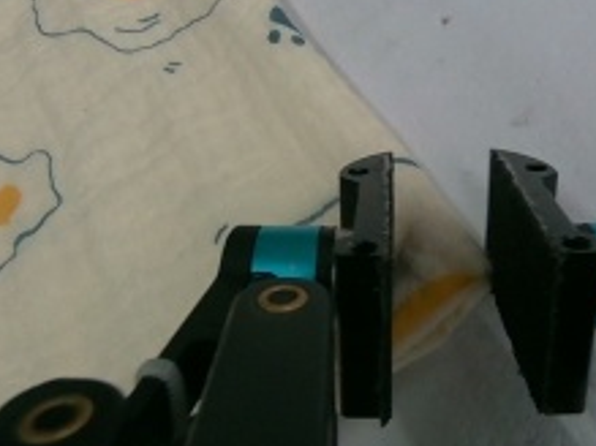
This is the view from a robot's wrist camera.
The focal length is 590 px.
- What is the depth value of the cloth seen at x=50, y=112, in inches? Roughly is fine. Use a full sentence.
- In camera coordinates, the cloth seen at x=50, y=112 has a depth of 6 in.
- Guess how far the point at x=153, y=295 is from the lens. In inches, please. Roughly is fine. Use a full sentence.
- The camera sees the point at x=153, y=295 at a depth of 5 in.
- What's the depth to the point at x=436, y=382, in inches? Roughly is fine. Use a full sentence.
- From where the picture was taken, the point at x=436, y=382 is about 4 in away.
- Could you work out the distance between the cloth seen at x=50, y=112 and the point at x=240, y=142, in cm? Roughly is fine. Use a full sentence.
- The actual distance between the cloth seen at x=50, y=112 and the point at x=240, y=142 is close to 6 cm.
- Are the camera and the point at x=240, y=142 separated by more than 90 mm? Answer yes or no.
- Yes
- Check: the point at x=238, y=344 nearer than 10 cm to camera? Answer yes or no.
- Yes
